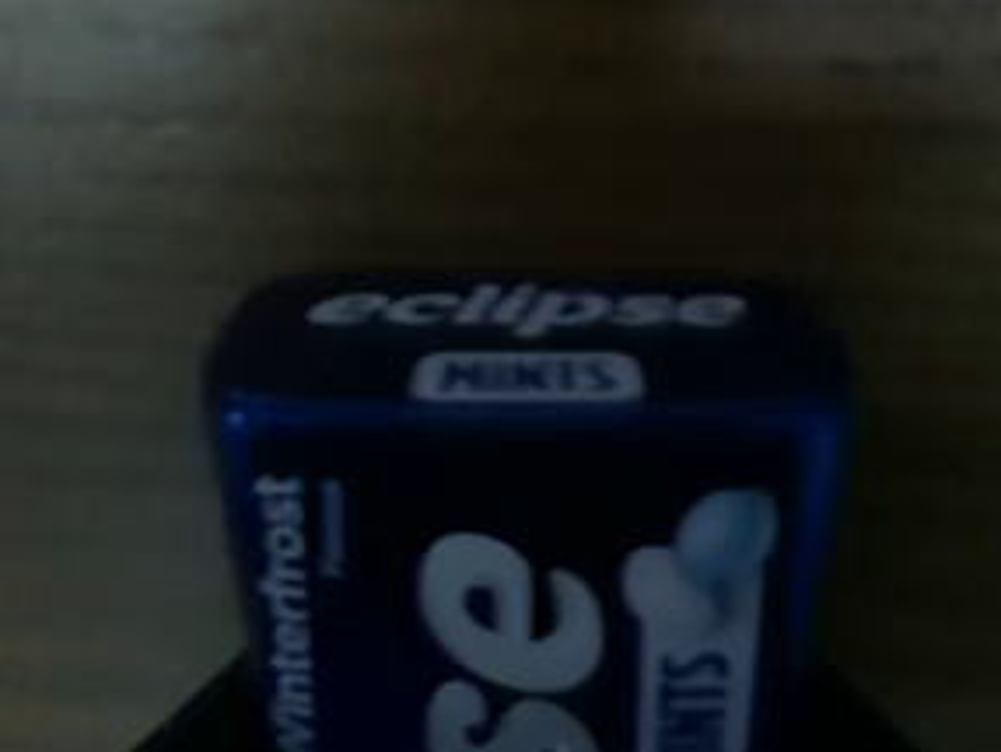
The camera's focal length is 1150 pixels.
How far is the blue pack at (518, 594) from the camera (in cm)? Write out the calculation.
Real span ≈ 3.4 cm
Edges: (243, 594), (813, 594)
Span in pixels = 813 - 243 = 570 px
Distance = focal length * real span / span in pixels = 1150 * 3.4 / 570 = 6.9 cm
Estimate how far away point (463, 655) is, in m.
0.07
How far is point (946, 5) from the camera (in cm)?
7.8
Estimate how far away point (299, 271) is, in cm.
8.5
